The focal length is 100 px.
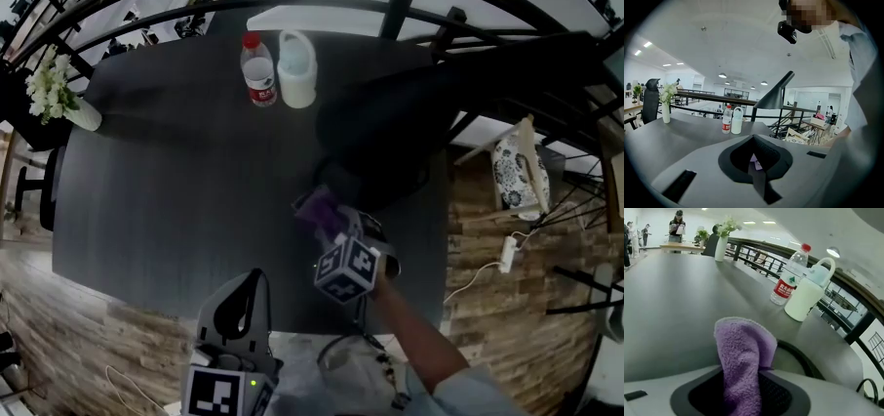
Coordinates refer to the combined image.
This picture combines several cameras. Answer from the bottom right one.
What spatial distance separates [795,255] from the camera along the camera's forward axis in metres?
0.287

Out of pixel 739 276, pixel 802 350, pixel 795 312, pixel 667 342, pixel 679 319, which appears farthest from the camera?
pixel 739 276

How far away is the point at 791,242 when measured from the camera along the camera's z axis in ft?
14.430

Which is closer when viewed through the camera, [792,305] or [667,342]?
[667,342]

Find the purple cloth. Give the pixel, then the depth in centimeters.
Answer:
[740,370], 8.6 centimeters

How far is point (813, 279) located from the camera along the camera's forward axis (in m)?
0.261

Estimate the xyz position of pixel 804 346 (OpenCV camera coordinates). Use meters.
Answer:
(0.131, 0.085, 0.227)

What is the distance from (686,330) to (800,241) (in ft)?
16.092

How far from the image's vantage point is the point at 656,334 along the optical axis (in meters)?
0.105

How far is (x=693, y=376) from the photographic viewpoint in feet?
0.201

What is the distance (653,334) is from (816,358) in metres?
0.341

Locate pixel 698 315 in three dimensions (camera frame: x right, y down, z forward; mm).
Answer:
(-113, 5, 179)

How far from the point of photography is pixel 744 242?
98.8 centimetres

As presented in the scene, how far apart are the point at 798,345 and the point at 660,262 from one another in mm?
699

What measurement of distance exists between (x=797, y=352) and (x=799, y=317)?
0.155 meters

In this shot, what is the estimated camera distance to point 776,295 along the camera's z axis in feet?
1.149

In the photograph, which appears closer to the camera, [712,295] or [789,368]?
[789,368]

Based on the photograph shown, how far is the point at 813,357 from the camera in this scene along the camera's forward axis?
0.205 m
